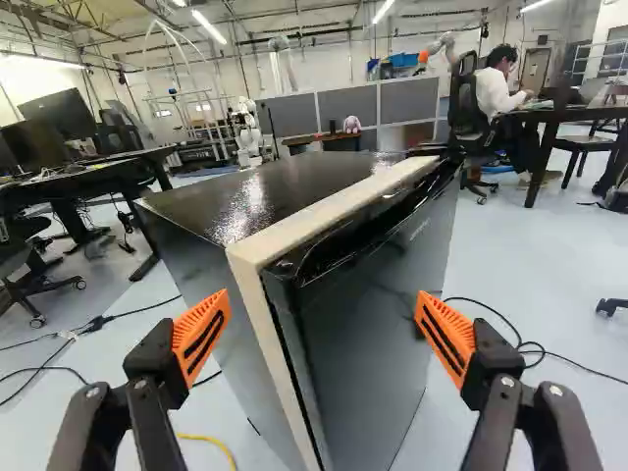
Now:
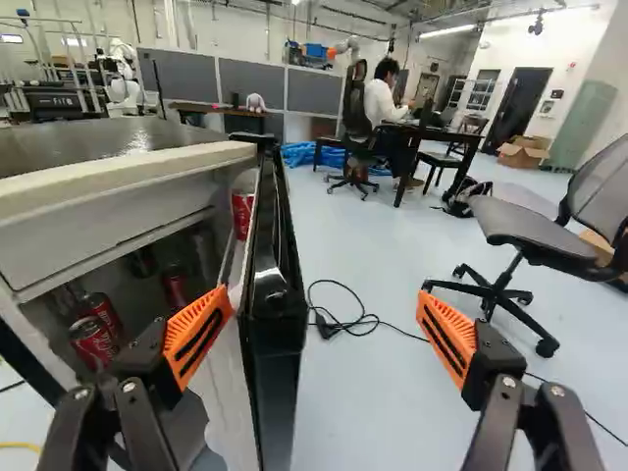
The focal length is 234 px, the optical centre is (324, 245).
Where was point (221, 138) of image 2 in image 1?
[402, 157]
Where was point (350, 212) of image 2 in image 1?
[468, 219]
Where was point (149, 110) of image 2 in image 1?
[266, 150]
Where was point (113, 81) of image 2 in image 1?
[242, 132]
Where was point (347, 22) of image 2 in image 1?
[431, 22]
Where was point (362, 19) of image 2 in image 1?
[447, 14]
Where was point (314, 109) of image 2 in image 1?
[409, 117]
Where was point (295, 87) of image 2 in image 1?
[388, 100]
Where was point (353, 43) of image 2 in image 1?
[447, 39]
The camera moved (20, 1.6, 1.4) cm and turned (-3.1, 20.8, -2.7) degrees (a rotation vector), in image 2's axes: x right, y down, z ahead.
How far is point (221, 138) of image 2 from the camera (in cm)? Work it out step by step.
In image 1: (402, 157)
Lens distortion: small
With the camera's turn undone = (402, 157) rotated by (3.1, -20.8, 2.7) degrees = (319, 149)
Shift in x = 319 - 221 = 98 px
Pixels from centre = 319 - 324 = -5 px
Depth = (focal length · move right - pixels from centre · move ahead) / shift = (234 · 20 - (-5) · 1.4) / 98 = (4680 - (-7)) / 98 = 4687 / 98 = 47.8 cm
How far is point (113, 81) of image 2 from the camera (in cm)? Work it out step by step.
In image 1: (242, 132)
Lens distortion: too large to triangulate
Depth ≈ 197.7 cm
